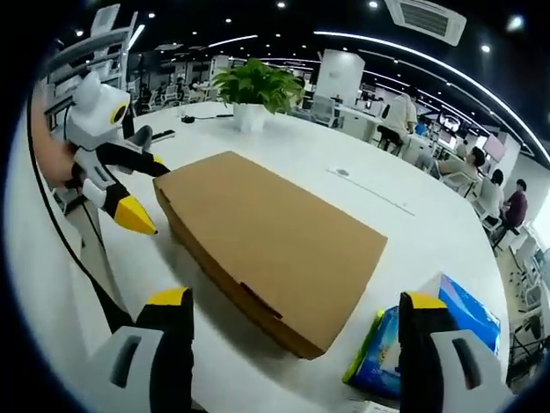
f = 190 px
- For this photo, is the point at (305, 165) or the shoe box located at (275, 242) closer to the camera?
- the shoe box located at (275, 242)
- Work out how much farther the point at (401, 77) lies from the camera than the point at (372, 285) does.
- 3159 millimeters
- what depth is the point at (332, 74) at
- 4056 millimeters
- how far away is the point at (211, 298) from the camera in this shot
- 205 millimeters
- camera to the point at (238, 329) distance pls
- 177 millimeters
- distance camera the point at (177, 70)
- 3979 millimeters
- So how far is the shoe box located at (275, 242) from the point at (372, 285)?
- 184 millimeters
